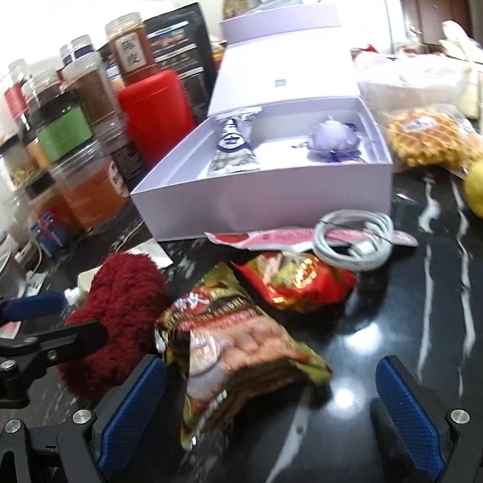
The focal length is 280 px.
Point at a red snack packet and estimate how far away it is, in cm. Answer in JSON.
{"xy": [295, 281], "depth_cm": 15.5}
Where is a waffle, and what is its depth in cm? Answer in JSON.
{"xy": [424, 136], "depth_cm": 23.0}
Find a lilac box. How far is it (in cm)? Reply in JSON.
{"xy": [180, 201], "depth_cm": 22.3}
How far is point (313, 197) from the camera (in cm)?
19.9
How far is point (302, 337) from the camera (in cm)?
16.2
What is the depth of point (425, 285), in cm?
16.5
